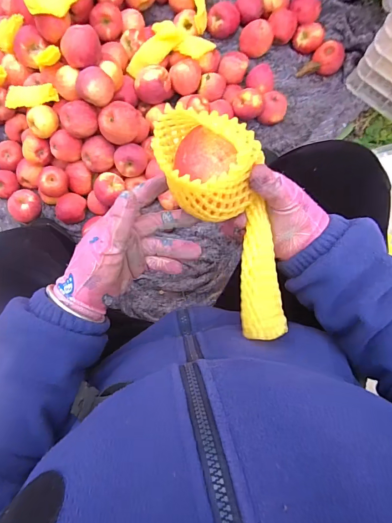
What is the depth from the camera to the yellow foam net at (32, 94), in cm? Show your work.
Opposite edges: (5, 98), (58, 94)
Actual size across the line of sight ≈ 12.7 cm
Apparent size = √((58 - 5)² + (98 - 94)²) = 53 px
Focal length ≈ 330 px
Depth = focal length · actual size / apparent size = 330 · 12.7 / 53 = 79.1 cm
